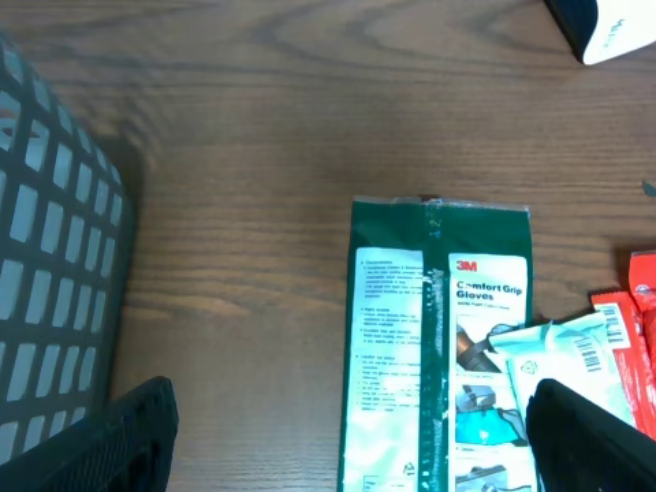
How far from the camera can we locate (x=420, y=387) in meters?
0.308

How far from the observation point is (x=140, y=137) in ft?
1.260

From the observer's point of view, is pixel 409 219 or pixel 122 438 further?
pixel 409 219

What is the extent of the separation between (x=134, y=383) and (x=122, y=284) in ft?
0.241

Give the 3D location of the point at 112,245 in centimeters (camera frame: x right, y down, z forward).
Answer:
(-15.1, 0.0, 31.8)

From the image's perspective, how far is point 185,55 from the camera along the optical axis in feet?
1.324

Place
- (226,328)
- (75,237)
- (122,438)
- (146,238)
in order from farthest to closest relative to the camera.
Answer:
(146,238), (226,328), (75,237), (122,438)

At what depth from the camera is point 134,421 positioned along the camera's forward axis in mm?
84

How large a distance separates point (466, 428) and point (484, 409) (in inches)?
0.69

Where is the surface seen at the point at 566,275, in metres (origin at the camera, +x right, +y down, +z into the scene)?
(0.183, 0.022, 0.330)

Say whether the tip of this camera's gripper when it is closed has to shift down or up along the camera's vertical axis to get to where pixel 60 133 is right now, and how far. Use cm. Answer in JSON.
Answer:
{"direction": "up", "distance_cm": 9.5}

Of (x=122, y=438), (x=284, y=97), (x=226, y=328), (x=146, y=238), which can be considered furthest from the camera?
(x=284, y=97)

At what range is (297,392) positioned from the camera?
32.1cm

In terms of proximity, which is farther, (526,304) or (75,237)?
(526,304)

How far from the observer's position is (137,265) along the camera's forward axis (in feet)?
1.161

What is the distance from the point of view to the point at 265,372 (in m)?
0.326

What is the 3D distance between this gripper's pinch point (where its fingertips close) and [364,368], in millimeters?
227

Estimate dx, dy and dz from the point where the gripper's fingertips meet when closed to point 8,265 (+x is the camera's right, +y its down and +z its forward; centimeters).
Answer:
(-14.7, -2.5, 11.0)

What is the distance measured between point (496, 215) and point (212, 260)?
0.226 metres

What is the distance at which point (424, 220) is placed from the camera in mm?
343

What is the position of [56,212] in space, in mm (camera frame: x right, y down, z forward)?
(-145, -18, 243)

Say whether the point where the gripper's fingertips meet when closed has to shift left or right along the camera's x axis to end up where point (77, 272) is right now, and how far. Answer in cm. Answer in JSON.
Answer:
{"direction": "left", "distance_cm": 15.2}

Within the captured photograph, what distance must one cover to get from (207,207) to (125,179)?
7.5cm

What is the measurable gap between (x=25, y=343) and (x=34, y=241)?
5.0 cm

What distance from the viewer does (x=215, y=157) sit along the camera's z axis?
0.374 meters

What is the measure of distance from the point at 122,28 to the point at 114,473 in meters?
0.441

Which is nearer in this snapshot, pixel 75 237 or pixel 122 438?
pixel 122 438
